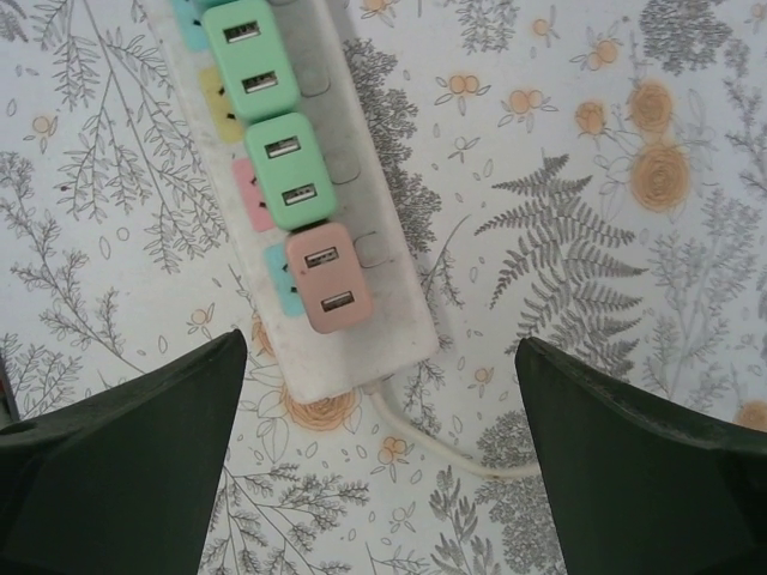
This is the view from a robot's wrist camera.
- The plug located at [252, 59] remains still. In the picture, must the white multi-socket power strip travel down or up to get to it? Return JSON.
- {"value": "up"}
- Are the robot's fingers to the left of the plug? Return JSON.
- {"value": false}
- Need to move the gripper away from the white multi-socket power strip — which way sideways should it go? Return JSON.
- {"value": "right"}
